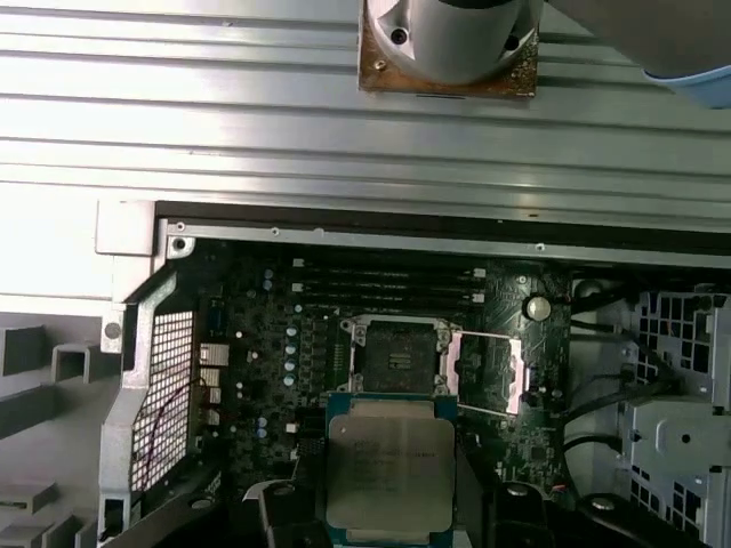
the spot at pixel 565,185 camera range (centimetres) ... 40.9
farther object (the spot at pixel 673,399 | the spot at pixel 226,399) ... spot at pixel 226,399
depth at the spot at pixel 43,275 (centimetres) ... 40.8
the spot at pixel 539,255 distance from lens (centimetres) ... 23.4
